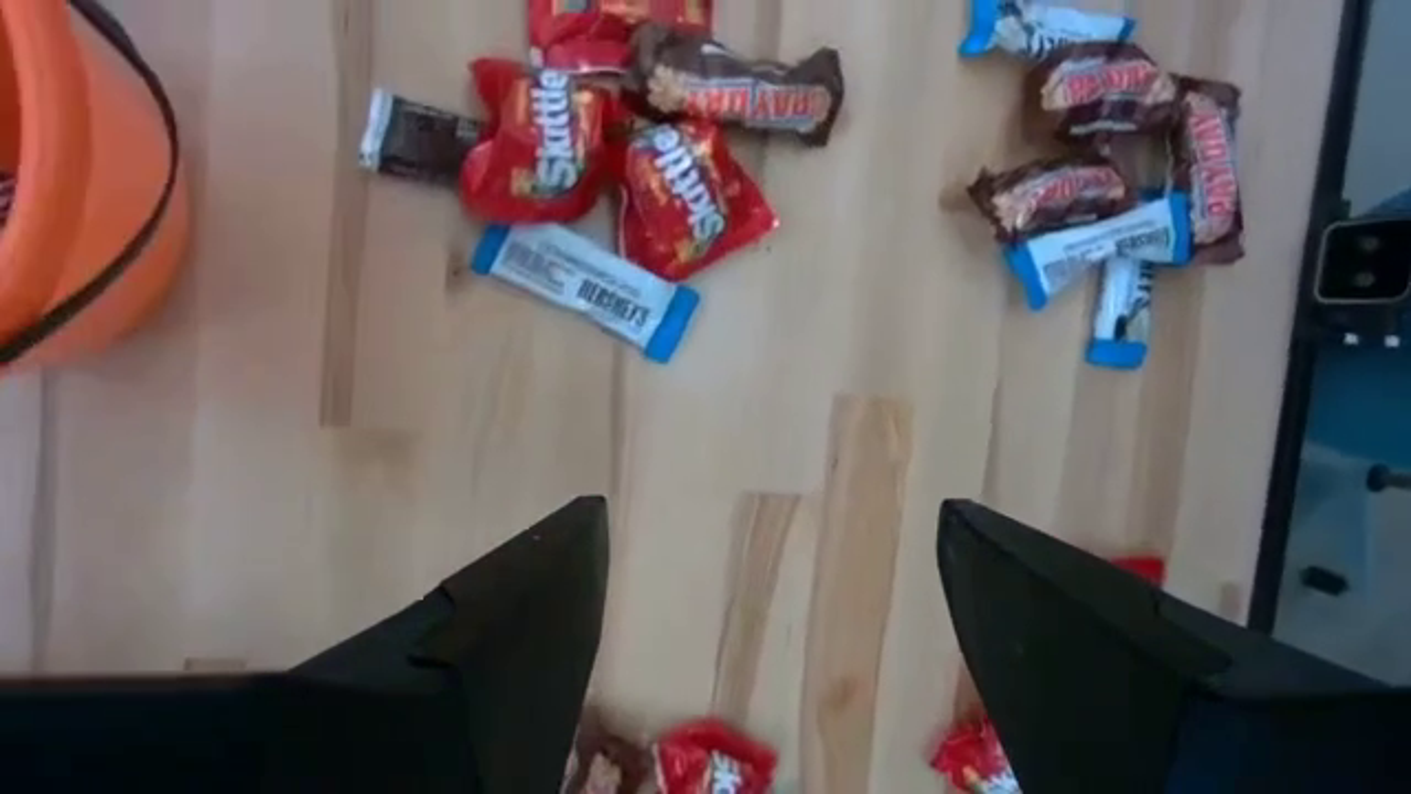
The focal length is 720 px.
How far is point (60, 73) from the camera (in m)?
0.146
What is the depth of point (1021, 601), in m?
0.083
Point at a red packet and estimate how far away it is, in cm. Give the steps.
Location: (697, 212)
Endpoints: (643, 131), (712, 260)
Size in the image = sqrt((712 - 643)**2 + (260 - 131)**2) = 146 px
Real size ~ 5.8 cm
Depth = focal length * real size / size in the image = 720 * 5.8 / 146 = 28.6 cm
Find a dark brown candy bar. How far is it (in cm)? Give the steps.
Location: (693, 80)
Endpoints: (629, 69), (840, 99)
Size in the image = sqrt((840 - 629)**2 + (99 - 69)**2) = 213 px
Real size ~ 9.2 cm
Depth = focal length * real size / size in the image = 720 * 9.2 / 213 = 31.1 cm
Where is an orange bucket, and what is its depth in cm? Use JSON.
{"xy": [91, 151], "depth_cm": 15.4}
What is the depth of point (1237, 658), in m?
0.061
